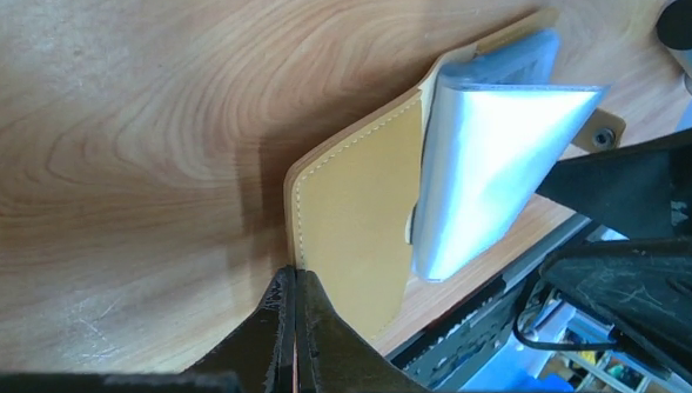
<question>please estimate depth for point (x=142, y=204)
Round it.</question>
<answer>0.11 meters</answer>
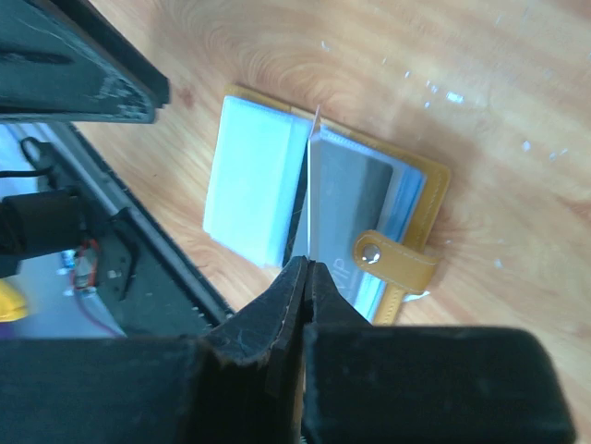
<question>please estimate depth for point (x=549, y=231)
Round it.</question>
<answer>0.16 meters</answer>
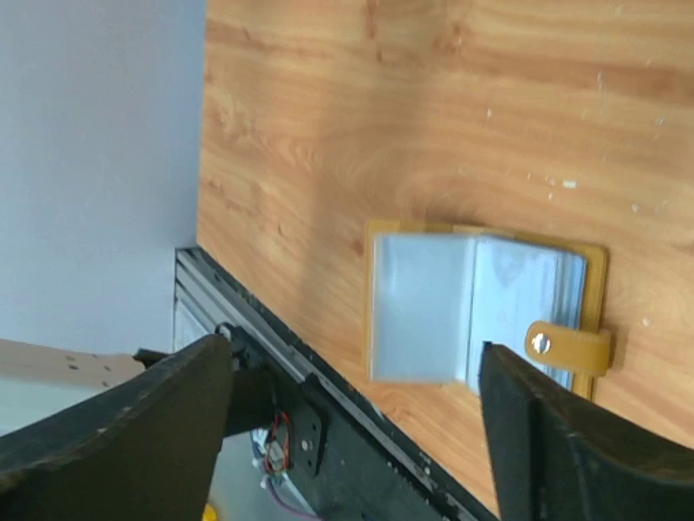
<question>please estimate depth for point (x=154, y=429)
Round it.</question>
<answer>0.10 meters</answer>
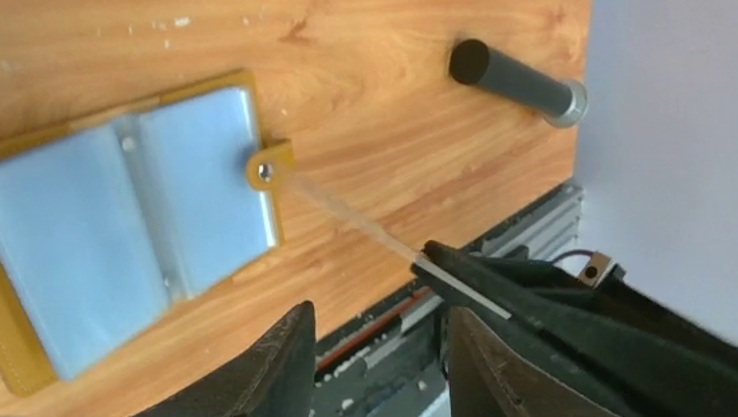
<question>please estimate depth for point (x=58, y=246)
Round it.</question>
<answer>0.24 meters</answer>
